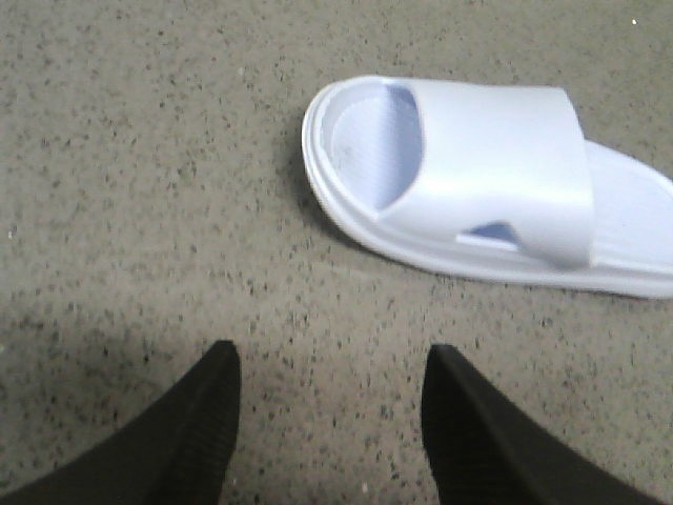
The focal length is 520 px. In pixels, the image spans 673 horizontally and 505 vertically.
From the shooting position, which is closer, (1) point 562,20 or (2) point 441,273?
(2) point 441,273

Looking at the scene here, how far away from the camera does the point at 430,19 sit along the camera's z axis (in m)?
0.340

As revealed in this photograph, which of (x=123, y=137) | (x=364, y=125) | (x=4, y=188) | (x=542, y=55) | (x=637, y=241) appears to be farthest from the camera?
(x=542, y=55)

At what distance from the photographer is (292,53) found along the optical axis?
28.0 centimetres

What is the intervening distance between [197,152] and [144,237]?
0.048m

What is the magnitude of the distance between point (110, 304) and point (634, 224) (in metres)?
0.260

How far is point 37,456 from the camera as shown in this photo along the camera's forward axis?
16.2 cm

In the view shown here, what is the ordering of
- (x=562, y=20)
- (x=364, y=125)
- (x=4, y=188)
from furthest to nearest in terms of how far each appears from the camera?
(x=562, y=20), (x=364, y=125), (x=4, y=188)

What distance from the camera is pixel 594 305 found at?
10.85 inches

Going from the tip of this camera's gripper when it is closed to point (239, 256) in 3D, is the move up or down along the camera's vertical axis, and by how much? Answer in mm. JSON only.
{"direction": "up", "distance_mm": 23}

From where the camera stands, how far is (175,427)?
7.7 cm

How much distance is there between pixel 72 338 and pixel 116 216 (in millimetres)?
49

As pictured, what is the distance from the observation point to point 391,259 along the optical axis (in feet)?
0.794

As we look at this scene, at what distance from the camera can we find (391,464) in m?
0.200

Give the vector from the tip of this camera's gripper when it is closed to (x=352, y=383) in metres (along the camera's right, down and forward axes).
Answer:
(0.007, 0.028, 0.092)

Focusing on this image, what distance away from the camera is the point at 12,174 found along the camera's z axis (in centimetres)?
19.7

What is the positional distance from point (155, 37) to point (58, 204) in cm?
10.0

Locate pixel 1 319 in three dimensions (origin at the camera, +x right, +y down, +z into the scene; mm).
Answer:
(-112, 29, 174)

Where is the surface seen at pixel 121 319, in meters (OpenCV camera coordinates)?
(-0.078, 0.031, 0.188)

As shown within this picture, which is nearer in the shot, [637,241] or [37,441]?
[37,441]

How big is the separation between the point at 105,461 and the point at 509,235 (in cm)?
19.4

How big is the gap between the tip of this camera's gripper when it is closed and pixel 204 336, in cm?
9.4

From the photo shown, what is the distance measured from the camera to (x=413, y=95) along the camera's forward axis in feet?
0.793

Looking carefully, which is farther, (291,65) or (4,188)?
(291,65)

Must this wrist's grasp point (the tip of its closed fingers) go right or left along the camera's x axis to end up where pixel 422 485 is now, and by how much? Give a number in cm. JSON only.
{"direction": "right", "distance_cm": 3.3}

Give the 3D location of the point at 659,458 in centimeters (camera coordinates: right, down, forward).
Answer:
(15.3, 10.8, 24.8)

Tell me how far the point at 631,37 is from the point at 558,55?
10.2 centimetres
